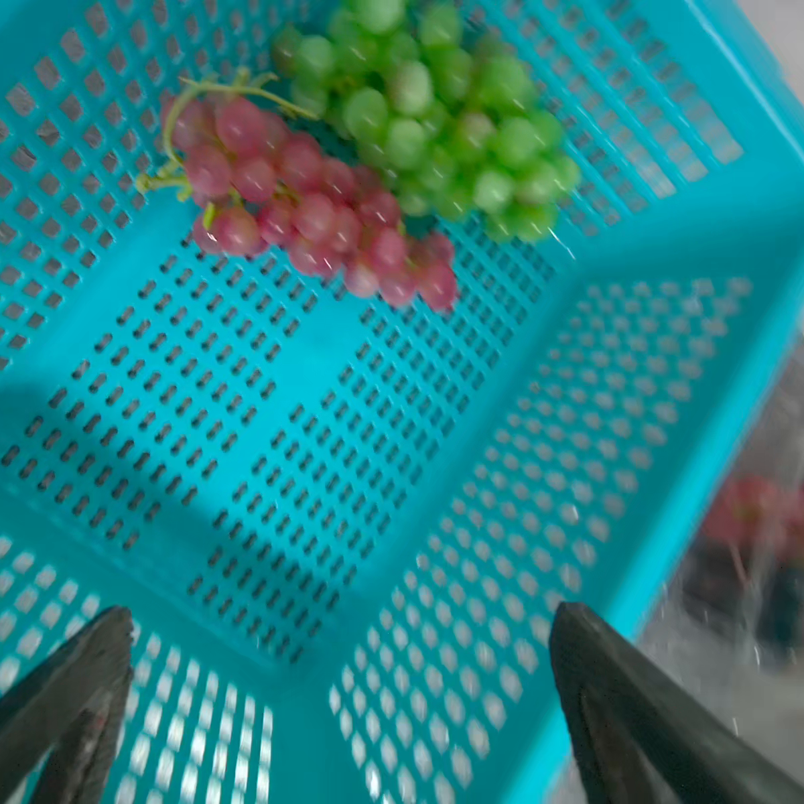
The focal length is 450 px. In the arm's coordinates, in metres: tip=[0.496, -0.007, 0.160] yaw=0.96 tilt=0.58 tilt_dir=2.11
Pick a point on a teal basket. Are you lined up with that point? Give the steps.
Teal basket: pixel (35, 417)
Spot straight below the gripper: (274, 508)
Gap right in the image ≈ -0.104 m
Gap up in the image ≈ 0.043 m
Image right, in the arm's axes = (cos(yaw), sin(yaw)) = (cos(0.96), sin(0.96)) = (0.574, 0.819)
Image up, in the arm's axes = (-sin(yaw), cos(yaw)) = (-0.819, 0.574)
Move = gap right * image right + gap up * image up = -0.104 * (0.574, 0.819) + 0.043 * (-0.819, 0.574) = (-0.095, -0.060) m
New position = tip + move = (0.496, -0.007) + (-0.095, -0.060) = (0.401, -0.067) m
Distance to move = sqrt((-0.095)^2 + (-0.060)^2) = 0.112 m
Lined up (within 0.02 m)? 0.112 >= 0.02, so no
